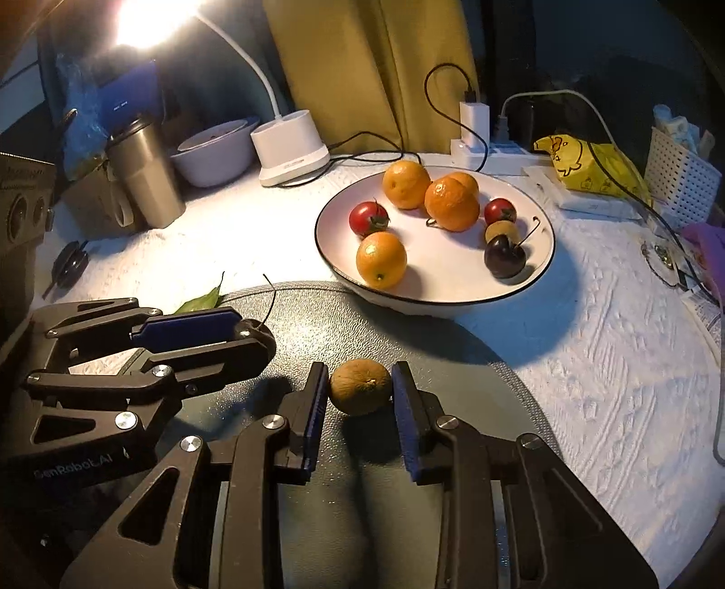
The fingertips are 1.6 cm off the work surface.
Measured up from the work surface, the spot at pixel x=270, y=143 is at 5.0 cm.
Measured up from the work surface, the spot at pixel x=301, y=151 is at 2.5 cm.
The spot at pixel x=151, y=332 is 5.8 cm above the work surface.
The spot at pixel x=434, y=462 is 5.3 cm above the work surface.
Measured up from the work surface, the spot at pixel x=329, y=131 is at 3.8 cm.
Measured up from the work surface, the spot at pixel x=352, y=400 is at 2.8 cm.
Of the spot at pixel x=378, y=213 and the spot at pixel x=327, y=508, the spot at pixel x=327, y=508 is lower.
